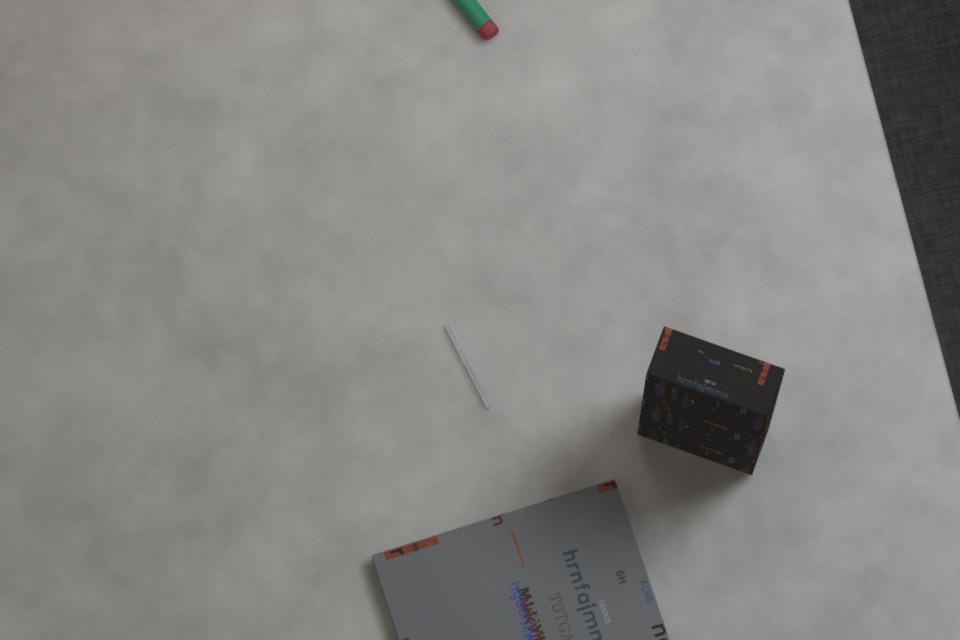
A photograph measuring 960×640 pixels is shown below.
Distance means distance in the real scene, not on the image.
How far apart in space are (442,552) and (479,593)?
0.043 metres

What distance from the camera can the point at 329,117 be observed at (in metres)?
3.261

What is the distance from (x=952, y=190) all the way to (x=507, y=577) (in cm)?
102.9

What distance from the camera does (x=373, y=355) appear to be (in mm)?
3208

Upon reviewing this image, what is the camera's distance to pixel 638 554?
10.337ft

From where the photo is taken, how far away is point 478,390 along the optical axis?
319.6 centimetres

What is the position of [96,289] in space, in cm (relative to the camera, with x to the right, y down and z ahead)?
(-30.4, -2.4, 322.3)

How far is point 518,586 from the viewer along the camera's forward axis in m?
3.144

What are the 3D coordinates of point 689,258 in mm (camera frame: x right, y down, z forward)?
(166, -49, 3229)

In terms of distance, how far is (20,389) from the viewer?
10.500 feet

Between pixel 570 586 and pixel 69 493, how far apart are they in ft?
1.308

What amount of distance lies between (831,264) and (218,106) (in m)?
0.507

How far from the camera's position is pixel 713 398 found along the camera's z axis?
300.9 centimetres

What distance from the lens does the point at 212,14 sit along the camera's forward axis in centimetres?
328.5

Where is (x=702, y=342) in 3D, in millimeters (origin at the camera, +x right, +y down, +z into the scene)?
(165, 17, 3018)

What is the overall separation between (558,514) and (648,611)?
10.3 cm

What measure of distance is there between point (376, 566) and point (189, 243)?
0.305 meters

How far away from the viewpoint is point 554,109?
326.3 centimetres
